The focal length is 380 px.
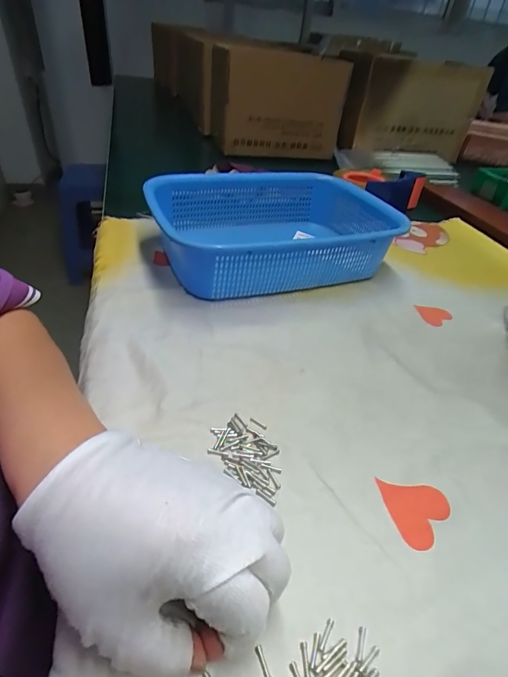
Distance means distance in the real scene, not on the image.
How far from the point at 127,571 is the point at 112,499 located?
0.03 m

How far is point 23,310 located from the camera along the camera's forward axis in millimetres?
290

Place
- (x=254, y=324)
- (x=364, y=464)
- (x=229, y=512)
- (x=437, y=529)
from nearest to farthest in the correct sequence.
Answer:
(x=229, y=512) < (x=437, y=529) < (x=364, y=464) < (x=254, y=324)

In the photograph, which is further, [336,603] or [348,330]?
[348,330]

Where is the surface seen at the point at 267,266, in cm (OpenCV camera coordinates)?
(1.3, -7.4, 38.9)

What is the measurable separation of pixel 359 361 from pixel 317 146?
0.66 meters

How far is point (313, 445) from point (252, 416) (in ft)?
0.16

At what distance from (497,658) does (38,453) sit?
0.812 ft

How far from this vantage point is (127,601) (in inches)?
5.97

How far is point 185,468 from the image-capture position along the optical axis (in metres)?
0.19

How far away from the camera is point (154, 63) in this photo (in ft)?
4.92

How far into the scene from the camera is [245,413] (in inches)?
11.38

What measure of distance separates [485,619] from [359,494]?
0.09 metres

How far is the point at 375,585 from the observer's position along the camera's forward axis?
209mm

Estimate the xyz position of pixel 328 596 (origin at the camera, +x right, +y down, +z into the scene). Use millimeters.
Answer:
(40, 137, 203)

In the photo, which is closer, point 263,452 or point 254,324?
point 263,452

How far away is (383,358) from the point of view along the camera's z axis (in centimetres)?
36.0

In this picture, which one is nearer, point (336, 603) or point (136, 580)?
point (136, 580)

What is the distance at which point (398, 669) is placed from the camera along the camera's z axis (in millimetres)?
181

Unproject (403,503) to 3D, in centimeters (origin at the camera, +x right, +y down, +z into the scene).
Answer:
(9.7, 10.8, 24.8)

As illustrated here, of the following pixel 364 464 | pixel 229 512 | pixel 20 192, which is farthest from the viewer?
pixel 20 192

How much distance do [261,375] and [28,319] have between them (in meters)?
0.19

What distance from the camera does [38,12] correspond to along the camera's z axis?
178.8cm
